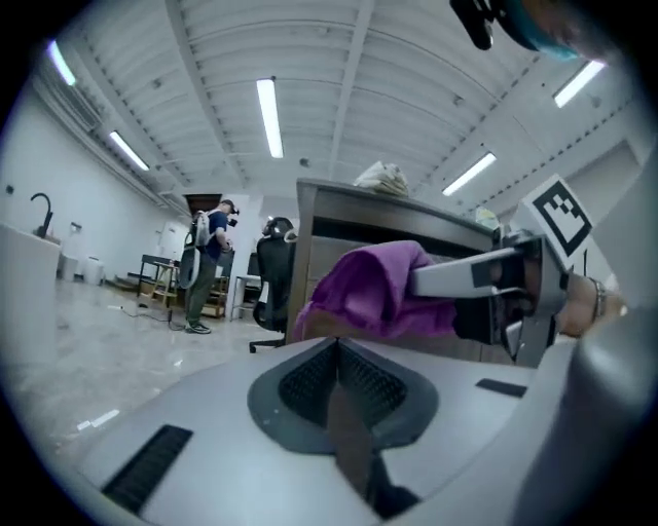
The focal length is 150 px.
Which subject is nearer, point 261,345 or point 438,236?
point 438,236

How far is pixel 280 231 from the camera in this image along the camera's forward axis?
44.70 inches

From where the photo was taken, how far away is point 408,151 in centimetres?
206.1

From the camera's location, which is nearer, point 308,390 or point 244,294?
point 308,390

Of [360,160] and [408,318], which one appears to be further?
[360,160]

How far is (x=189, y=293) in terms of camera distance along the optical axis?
4.204 ft

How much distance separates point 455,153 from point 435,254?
2.932m

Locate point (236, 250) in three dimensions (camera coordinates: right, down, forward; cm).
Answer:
(-181.5, -21.7, 272.3)

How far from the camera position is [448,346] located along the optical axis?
211 mm

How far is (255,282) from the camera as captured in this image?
2557 millimetres

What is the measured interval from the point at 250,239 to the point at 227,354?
2.313 m

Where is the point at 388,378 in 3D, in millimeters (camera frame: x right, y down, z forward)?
(27, 56, 61)

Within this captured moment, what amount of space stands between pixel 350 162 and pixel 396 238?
9.235ft

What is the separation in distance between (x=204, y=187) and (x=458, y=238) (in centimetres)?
443.7

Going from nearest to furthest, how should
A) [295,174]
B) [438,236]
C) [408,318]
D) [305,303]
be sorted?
[408,318], [305,303], [438,236], [295,174]

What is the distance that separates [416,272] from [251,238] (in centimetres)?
321.4

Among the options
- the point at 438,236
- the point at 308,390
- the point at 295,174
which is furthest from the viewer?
the point at 295,174

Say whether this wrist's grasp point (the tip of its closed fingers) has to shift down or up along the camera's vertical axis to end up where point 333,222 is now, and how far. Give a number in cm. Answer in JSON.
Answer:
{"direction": "up", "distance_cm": 11.1}

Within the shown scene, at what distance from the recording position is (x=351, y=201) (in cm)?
23.3

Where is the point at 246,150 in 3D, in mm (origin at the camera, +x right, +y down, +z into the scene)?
(-1492, -1950, 2185)

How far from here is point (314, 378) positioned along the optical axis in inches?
3.14

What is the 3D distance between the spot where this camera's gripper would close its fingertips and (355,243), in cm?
13.7

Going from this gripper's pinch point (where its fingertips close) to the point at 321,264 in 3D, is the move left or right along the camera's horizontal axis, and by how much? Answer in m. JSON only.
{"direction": "left", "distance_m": 0.021}

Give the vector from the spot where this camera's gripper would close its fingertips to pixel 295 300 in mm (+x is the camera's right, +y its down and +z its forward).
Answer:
(-52, -5, 78)

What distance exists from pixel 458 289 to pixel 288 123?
270.4 centimetres

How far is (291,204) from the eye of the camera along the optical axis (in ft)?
10.653

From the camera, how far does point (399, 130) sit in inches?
68.27
